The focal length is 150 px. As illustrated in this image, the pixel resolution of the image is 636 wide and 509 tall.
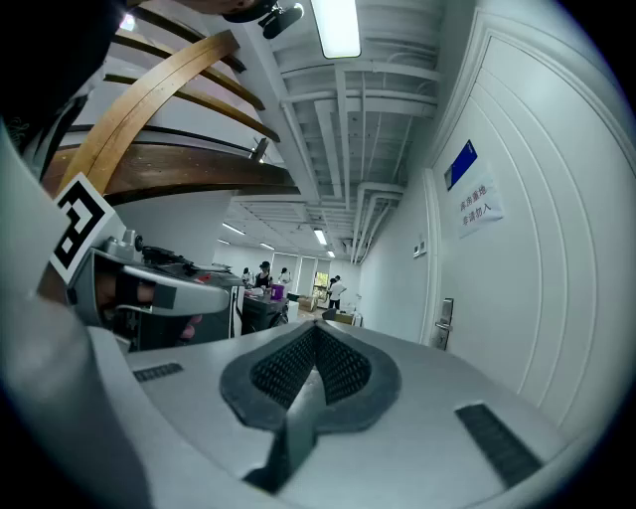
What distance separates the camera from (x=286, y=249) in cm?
486.0

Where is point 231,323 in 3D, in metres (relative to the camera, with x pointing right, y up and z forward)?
(-0.682, -0.574, 1.011)

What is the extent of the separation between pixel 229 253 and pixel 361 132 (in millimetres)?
4951

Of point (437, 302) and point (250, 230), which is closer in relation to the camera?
point (437, 302)

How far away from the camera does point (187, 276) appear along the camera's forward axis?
0.770 m

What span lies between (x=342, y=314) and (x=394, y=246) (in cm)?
245.5

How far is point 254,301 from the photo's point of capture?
135.9 centimetres

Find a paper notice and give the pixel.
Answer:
(472, 189)

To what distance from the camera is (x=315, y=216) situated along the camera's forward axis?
335.5cm

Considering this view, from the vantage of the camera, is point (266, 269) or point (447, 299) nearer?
point (447, 299)

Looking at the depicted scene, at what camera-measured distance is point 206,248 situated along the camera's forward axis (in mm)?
2090

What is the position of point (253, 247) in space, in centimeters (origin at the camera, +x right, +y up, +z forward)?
(-214.0, 10.7, 476.7)

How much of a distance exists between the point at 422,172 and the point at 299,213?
92.02 inches

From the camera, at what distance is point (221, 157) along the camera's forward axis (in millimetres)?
776

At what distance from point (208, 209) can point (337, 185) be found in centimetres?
200.8

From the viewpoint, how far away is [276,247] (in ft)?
15.940

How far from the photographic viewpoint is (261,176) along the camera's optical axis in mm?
1214

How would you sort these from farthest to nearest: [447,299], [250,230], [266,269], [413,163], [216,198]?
[250,230] > [266,269] > [216,198] > [413,163] > [447,299]
